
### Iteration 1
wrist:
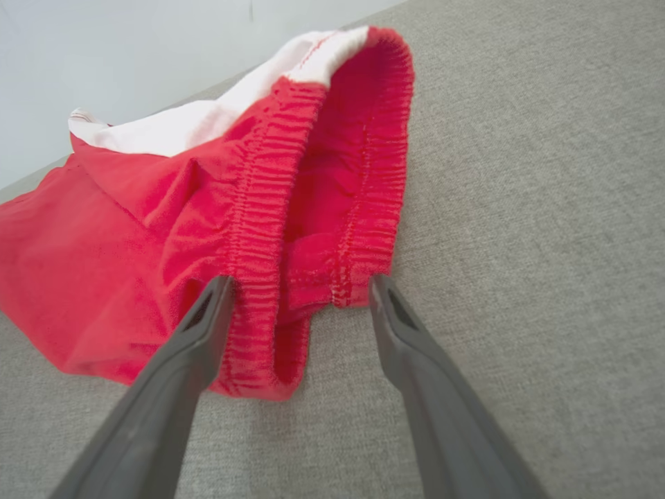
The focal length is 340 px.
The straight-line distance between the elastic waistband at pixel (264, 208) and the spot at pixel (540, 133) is 0.119 m.
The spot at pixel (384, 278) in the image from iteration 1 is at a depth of 0.100 m.

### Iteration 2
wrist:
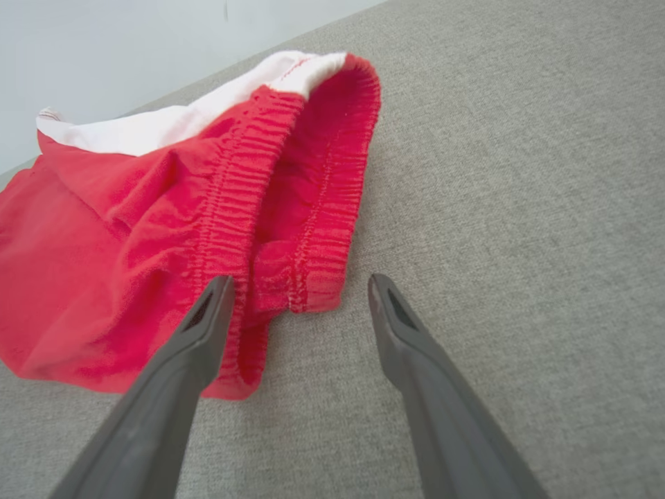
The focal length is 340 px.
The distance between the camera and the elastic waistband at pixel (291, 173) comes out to 0.124 m.
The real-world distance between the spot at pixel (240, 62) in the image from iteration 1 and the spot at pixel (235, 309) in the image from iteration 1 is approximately 0.424 m.
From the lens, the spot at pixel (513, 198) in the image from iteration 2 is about 0.129 m away.
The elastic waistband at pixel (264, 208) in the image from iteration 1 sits 0.102 m from the camera.
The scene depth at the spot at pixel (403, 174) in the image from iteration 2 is 0.148 m.
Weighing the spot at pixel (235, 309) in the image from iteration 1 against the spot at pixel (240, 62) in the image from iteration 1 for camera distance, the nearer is the spot at pixel (235, 309) in the image from iteration 1.
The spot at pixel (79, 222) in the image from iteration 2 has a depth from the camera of 0.166 m.
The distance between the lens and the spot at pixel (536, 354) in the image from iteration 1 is 0.103 m.
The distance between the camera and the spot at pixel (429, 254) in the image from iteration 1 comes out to 0.127 m.
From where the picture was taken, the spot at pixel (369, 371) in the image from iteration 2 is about 0.111 m away.
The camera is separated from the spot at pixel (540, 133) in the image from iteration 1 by 0.142 m.
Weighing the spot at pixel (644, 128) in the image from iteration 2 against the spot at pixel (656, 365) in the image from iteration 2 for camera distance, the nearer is the spot at pixel (656, 365) in the image from iteration 2.
